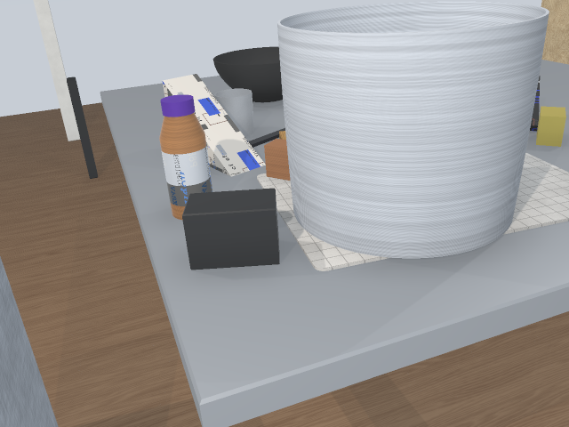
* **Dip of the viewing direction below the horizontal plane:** 26 degrees
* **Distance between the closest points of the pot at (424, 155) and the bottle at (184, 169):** 77 mm
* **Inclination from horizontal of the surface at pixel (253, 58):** 70 degrees
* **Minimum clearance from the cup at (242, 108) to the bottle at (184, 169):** 210 mm
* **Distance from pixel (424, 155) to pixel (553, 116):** 334 mm
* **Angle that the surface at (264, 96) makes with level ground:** 41 degrees
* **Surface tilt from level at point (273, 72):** 73 degrees
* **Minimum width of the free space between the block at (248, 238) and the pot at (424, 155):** 25 mm
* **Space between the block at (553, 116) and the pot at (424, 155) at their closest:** 142 mm
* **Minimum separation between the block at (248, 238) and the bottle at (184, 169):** 53 mm
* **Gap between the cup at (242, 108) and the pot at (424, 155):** 194 mm
